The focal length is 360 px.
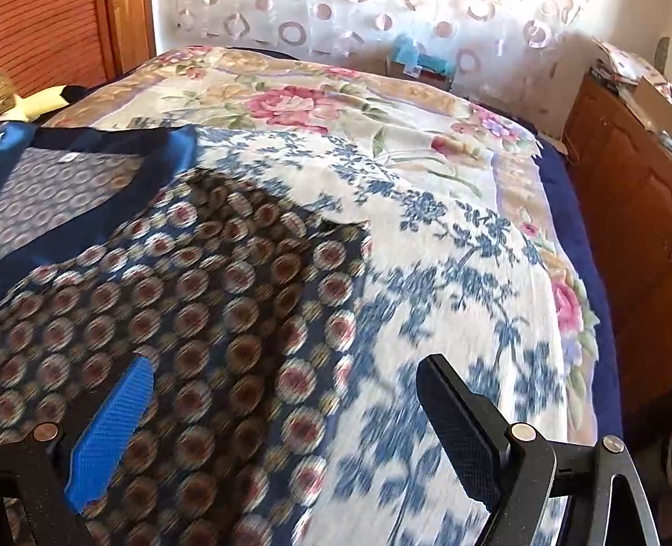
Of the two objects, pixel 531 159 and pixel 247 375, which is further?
pixel 531 159

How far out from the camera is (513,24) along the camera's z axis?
128.9cm

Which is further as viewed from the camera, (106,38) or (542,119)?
(542,119)

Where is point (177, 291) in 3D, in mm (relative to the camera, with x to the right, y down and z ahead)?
(-77, 10, 165)

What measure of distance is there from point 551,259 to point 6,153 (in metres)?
0.890

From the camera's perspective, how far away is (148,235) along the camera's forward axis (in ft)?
0.606

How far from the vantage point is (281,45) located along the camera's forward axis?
1.655 meters

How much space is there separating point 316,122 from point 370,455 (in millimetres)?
861

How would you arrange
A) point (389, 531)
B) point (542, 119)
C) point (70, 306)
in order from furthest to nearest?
1. point (542, 119)
2. point (70, 306)
3. point (389, 531)

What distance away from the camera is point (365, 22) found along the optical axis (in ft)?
4.899

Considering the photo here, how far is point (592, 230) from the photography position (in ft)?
4.086

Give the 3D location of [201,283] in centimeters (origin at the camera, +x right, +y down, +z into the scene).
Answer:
(-6.6, 0.5, 16.9)

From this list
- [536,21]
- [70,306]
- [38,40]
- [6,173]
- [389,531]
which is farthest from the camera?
[536,21]

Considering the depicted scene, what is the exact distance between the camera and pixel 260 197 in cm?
20.9

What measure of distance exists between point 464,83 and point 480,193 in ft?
3.896

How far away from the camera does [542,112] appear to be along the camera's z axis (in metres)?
1.564

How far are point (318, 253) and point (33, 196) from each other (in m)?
0.227

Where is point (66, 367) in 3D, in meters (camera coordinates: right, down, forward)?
(-0.124, 0.046, 0.130)

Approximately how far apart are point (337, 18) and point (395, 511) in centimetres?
194.7

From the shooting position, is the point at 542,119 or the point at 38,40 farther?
the point at 542,119

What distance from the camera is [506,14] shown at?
1.264 metres

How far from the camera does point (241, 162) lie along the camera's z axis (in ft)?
0.805

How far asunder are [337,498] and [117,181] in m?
0.241
